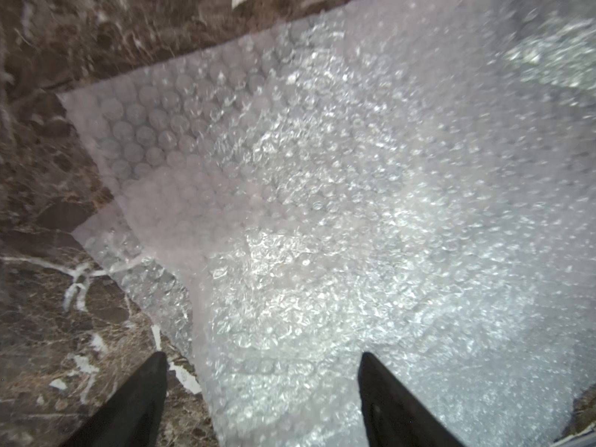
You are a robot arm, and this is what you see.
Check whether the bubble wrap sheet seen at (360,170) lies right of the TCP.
yep
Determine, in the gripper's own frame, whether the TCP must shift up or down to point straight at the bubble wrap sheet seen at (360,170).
up
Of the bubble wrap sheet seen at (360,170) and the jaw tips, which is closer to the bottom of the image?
the jaw tips
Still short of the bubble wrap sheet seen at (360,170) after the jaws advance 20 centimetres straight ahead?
nope
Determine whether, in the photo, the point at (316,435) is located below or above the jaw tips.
below
